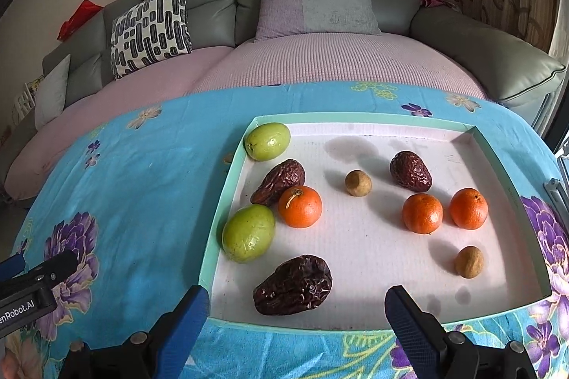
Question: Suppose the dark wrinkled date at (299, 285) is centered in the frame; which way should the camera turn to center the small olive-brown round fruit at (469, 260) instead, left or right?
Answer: right

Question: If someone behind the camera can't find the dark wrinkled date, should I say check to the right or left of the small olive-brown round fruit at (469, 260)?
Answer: left

